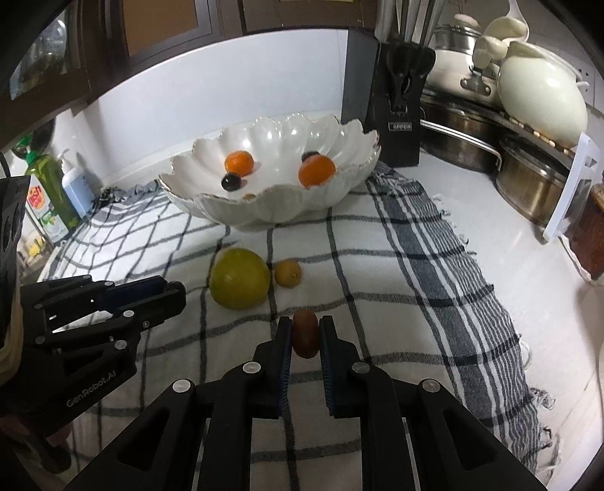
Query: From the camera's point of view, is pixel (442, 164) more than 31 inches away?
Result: No.
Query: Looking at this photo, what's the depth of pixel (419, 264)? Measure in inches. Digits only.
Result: 7.7
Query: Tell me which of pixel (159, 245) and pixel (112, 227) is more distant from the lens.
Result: pixel (112, 227)
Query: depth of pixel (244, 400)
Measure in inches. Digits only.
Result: 2.5
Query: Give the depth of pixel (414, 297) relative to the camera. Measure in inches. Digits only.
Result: 6.8
